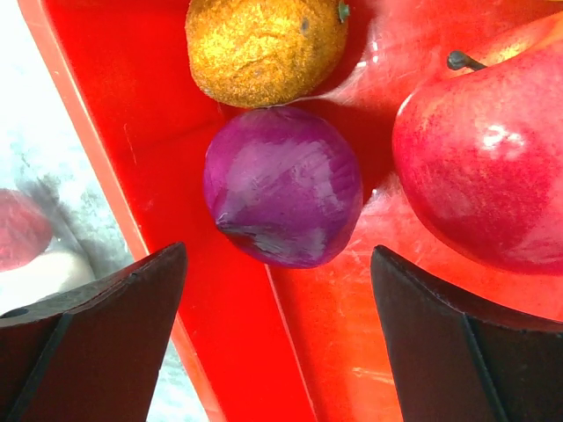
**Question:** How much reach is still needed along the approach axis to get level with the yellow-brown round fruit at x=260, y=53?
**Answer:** About 43 millimeters.

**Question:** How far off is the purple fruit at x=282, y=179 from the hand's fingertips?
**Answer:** 34 millimeters from the fingertips.

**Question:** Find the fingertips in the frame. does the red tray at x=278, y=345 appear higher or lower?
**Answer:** In the frame, the red tray at x=278, y=345 appears lower than the fingertips.

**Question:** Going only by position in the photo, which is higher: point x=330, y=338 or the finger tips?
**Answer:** In the photo, the finger tips appear higher than point x=330, y=338.

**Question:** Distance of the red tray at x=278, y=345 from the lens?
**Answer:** Its depth is about 235 millimeters.

